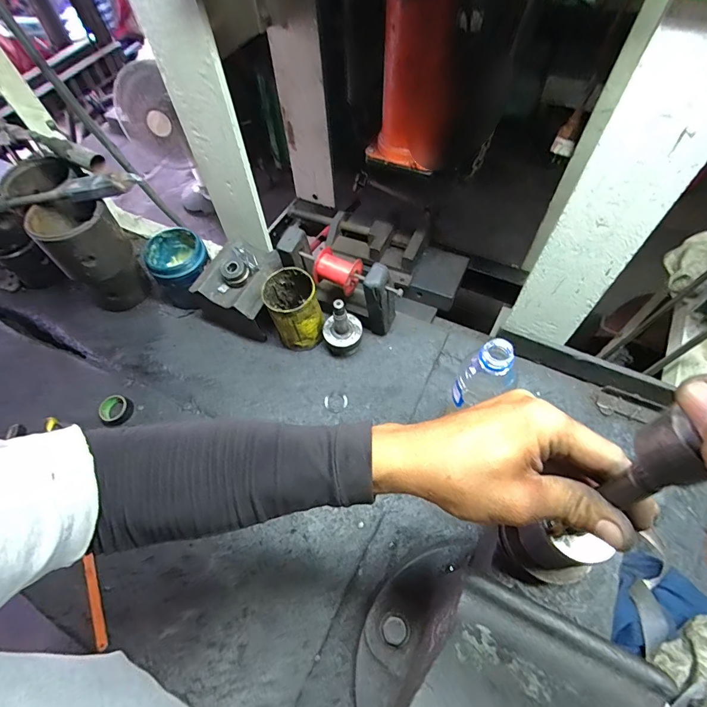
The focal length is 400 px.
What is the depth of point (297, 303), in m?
0.56
